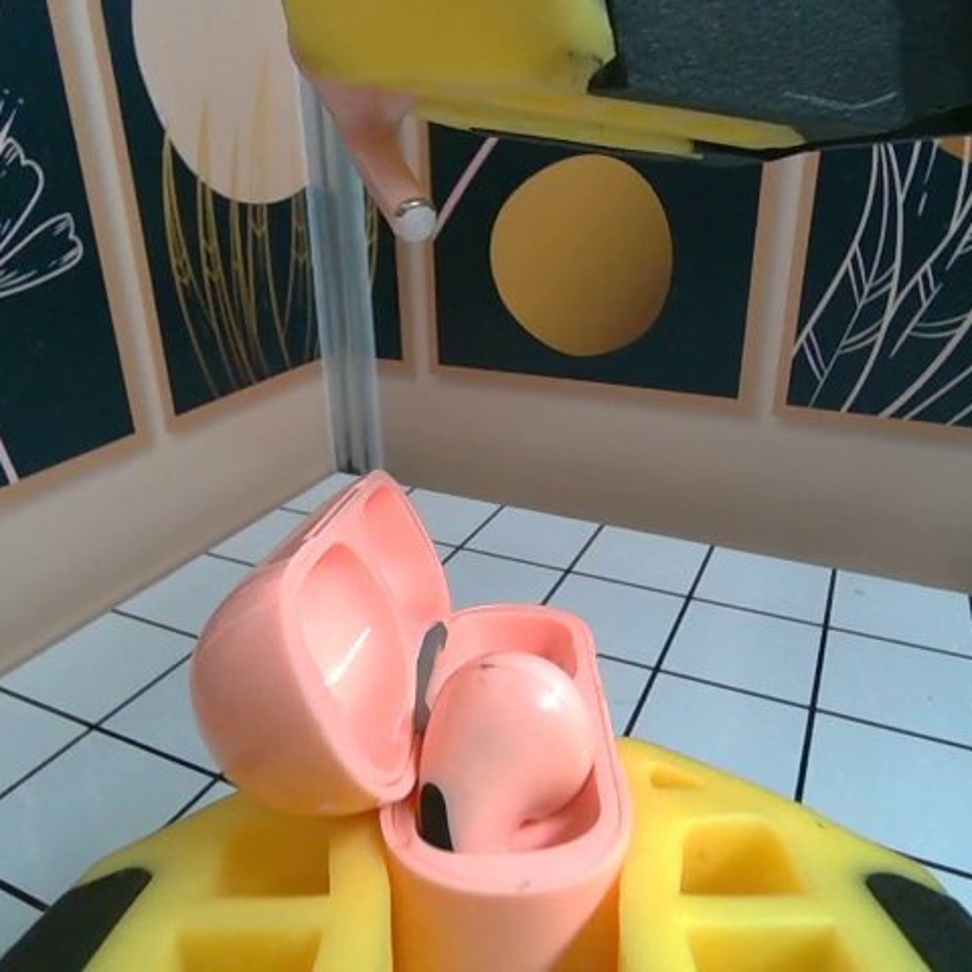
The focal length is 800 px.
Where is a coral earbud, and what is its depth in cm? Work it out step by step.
Position in the image: (507, 754)
Edge pixels: (422, 753), (594, 753)
Span in the image = 594 − 422 = 172 px
Physical span ≈ 1.5 cm
Depth = focal length × physical span / span in the image = 800 × 1.5 / 172 = 7.0 cm
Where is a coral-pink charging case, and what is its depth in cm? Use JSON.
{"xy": [308, 653], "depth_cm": 6.2}
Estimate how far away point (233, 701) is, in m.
0.060
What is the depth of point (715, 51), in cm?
8.1
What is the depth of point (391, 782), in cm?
6.5
